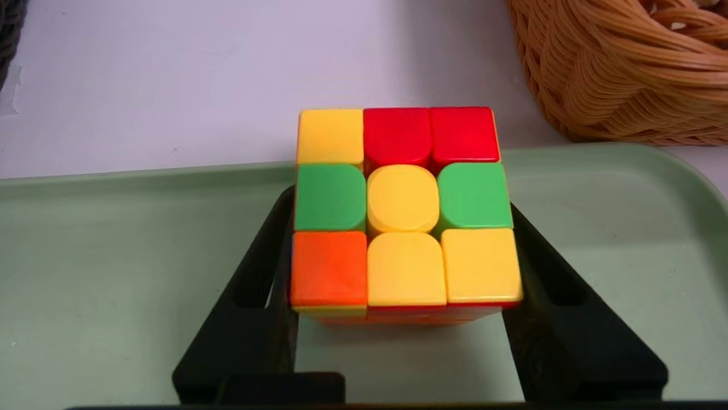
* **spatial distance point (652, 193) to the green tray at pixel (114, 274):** 227 mm.
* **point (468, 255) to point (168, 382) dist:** 115 mm.
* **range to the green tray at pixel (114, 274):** 146 mm.
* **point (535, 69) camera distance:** 169 mm.
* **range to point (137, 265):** 147 mm.
